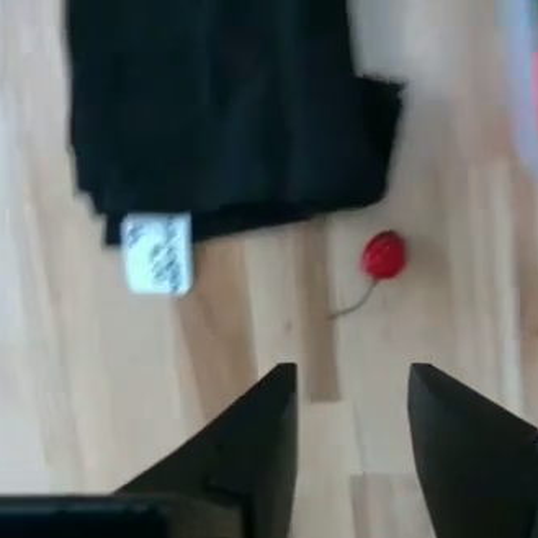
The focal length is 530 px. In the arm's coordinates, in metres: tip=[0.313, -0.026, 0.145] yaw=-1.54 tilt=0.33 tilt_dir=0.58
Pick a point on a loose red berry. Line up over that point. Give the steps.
Loose red berry: pixel (385, 255)
Where the gripper would land: (390, 316)
Offset right in the image ≈ -0.002 m
Offset up in the image ≈ 0.029 m
Image right, in the arm's axes = (cos(yaw), sin(yaw)) = (cos(-1.54), sin(-1.54)) = (0.031, -1.000)
Image up, in the arm's axes = (-sin(yaw), cos(yaw)) = (1.000, 0.031)
Move = offset right · image right + offset up · image up = -0.002 · (0.031, -1.000) + 0.029 · (1.000, 0.031) = (0.029, 0.003) m
Target = tip + move = (0.313, -0.026) + (0.029, 0.003) = (0.342, -0.023) m
Length of the move = √(0.029² + 0.003²) = 0.029 m
Lined up to begin with (within 0.02 m)? 0.029 ≥ 0.02, so no
